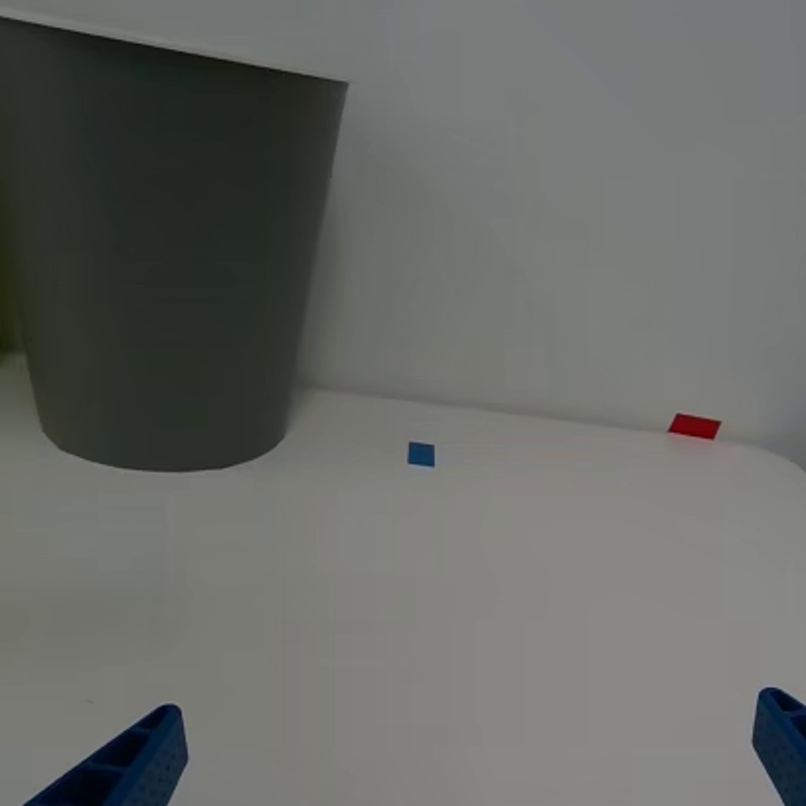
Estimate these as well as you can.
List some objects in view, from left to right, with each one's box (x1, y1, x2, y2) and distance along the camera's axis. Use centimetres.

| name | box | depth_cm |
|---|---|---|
| gray trash bin | [0, 20, 348, 470] | 38.6 |
| blue square | [407, 441, 435, 468] | 55.8 |
| red square | [668, 413, 721, 441] | 69.2 |

